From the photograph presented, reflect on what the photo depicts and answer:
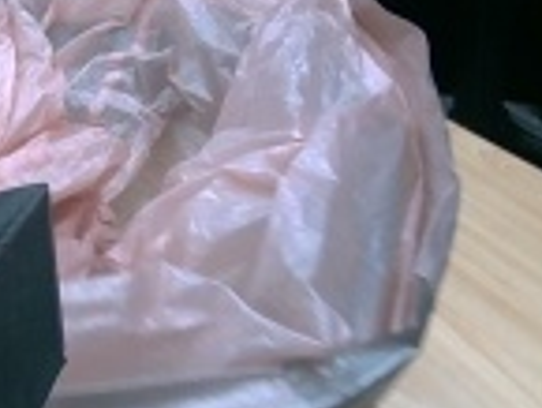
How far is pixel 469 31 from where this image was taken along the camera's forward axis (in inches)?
68.31

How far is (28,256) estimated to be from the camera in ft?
0.277

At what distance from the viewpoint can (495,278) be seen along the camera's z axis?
56.1 cm

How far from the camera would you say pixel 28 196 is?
0.088m

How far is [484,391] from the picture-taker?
48.1 centimetres

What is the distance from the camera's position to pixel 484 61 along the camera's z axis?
1.752 meters

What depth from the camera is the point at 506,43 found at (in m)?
1.750
